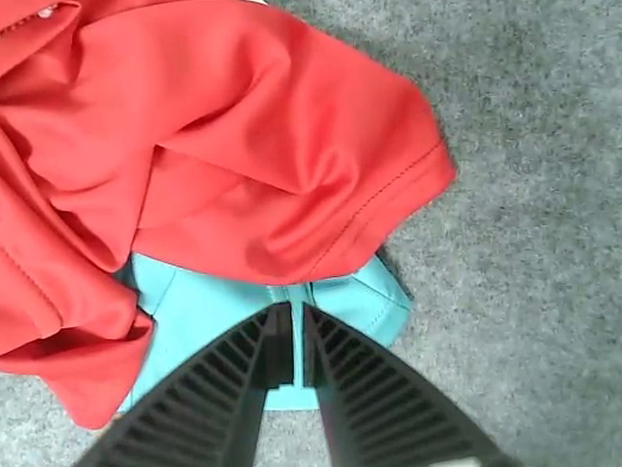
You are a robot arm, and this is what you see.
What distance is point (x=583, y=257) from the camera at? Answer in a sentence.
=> The range from the camera to point (x=583, y=257) is 0.245 m.
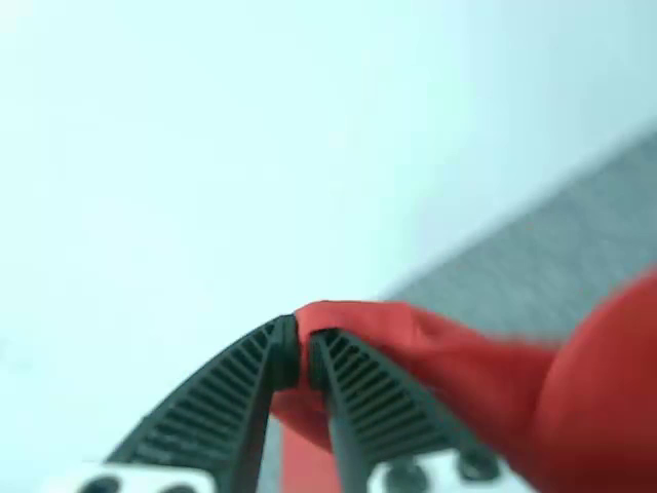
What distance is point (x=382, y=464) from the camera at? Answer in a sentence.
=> The range from the camera to point (x=382, y=464) is 0.078 m.
